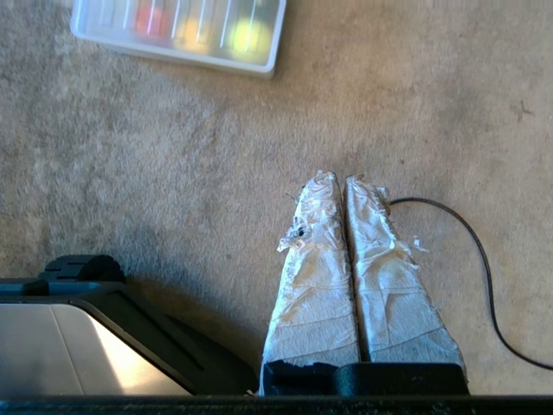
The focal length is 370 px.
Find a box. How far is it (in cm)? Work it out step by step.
Location: (274, 34)
Opposite edges: (80, 38), (280, 38)
Size in the image = 280 - 80 = 200 px
Real size ≈ 26.1 cm
Depth = focal length × real size / size in the image = 370 × 26.1 / 200 = 48.3 cm
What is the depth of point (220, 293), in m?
0.58
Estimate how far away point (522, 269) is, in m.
0.57
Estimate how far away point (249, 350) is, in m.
0.59
